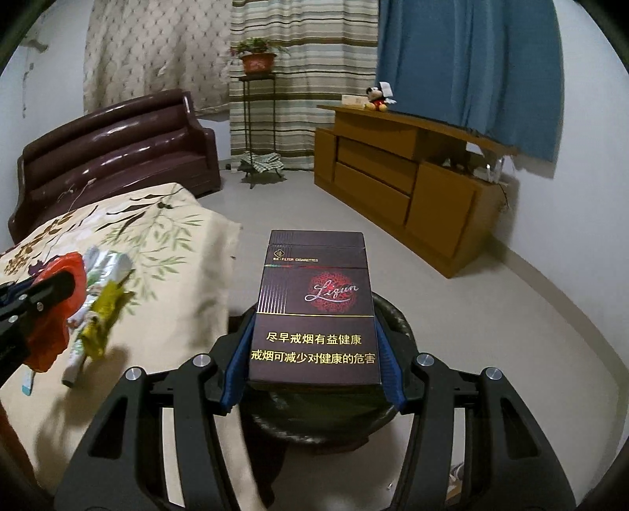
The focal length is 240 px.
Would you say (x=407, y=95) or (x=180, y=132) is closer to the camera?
(x=407, y=95)

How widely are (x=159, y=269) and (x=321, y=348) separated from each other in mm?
211

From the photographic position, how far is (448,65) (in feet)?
3.363

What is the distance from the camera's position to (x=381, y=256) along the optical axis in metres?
1.232

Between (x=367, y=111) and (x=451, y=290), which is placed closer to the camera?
(x=451, y=290)

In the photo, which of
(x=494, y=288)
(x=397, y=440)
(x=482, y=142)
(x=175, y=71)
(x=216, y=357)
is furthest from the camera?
(x=175, y=71)

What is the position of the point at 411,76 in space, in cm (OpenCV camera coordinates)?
(68.8, -126.8, 128.7)

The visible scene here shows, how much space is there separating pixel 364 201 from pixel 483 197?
0.780 meters

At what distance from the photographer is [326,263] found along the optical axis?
0.406ft

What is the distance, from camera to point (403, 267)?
115.9 centimetres

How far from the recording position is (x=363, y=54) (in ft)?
4.969

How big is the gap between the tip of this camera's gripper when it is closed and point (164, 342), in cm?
12.7

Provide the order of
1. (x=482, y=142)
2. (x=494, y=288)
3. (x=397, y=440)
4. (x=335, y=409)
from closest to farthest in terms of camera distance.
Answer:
1. (x=335, y=409)
2. (x=397, y=440)
3. (x=482, y=142)
4. (x=494, y=288)

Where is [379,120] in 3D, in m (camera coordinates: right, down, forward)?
(0.337, -0.698, 1.109)

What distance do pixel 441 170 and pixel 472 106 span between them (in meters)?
0.691

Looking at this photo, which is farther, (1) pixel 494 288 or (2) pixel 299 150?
(2) pixel 299 150

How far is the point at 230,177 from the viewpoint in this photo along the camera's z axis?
218.1cm

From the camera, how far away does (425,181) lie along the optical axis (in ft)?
3.366

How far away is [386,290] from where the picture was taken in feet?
3.403

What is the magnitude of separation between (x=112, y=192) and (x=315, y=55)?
1924 mm

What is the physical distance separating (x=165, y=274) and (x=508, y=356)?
1148 millimetres

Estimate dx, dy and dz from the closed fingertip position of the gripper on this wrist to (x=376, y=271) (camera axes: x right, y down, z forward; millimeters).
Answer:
(295, 49, 1009)

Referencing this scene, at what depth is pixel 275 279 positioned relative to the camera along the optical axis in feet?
0.382

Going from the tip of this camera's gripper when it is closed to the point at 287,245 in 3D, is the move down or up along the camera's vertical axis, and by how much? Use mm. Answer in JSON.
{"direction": "up", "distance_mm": 41}

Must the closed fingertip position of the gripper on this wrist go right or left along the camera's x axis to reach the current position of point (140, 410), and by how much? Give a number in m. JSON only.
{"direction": "left", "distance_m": 0.052}

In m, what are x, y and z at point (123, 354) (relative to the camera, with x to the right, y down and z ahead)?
(-0.155, 0.082, 0.138)

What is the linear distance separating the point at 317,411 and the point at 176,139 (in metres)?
2.278
